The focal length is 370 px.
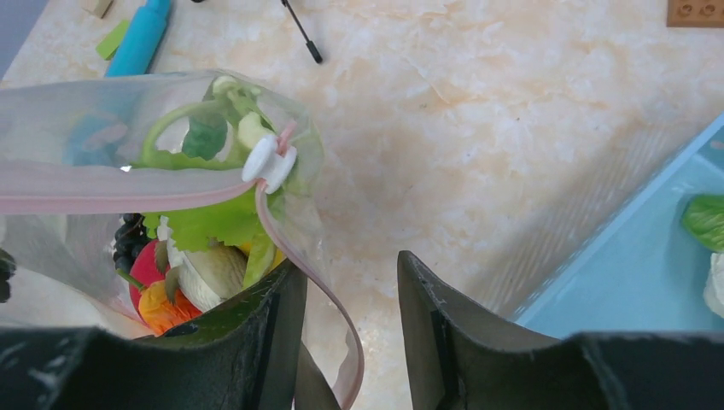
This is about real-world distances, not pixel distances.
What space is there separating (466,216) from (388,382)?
16.0 cm

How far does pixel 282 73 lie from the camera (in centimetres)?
40.2

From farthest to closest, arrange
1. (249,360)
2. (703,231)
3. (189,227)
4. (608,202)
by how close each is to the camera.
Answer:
(608,202) → (703,231) → (189,227) → (249,360)

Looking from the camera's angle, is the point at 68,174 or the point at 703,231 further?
the point at 703,231

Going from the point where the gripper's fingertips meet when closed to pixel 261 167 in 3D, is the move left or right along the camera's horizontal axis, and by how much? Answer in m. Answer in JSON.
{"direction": "left", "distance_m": 0.025}

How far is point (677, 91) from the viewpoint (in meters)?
0.311

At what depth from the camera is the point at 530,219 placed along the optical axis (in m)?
0.318

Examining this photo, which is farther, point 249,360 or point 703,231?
point 703,231

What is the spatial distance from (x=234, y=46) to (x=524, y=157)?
0.339 metres

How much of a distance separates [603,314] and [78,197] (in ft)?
1.122

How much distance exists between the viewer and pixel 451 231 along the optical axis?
33.2 cm

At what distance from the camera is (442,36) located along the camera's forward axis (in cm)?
36.8

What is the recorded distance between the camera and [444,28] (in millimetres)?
369

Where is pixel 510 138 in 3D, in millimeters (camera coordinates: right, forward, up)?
(135, 335, 62)

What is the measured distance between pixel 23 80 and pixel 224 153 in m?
0.568

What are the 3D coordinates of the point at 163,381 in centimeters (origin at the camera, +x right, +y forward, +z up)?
(-2.4, 4.4, -2.1)

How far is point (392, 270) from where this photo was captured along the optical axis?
0.337m

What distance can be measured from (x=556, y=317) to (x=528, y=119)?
0.569ft

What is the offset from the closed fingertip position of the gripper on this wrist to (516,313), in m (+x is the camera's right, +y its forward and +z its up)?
(0.132, 0.155, -0.067)

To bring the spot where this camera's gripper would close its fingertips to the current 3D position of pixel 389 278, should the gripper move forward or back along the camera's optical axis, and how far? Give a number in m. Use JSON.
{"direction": "forward", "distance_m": 0.187}

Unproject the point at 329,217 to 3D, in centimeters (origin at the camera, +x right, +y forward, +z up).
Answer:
(-3.2, 36.0, -1.0)

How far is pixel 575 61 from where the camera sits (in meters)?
0.335

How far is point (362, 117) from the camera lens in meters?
0.371

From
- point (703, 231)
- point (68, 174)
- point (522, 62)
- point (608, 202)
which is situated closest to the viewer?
point (68, 174)

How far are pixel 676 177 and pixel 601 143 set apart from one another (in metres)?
0.061

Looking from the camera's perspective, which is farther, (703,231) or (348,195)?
(348,195)

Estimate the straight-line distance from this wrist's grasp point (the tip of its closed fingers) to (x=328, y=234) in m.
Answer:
0.210
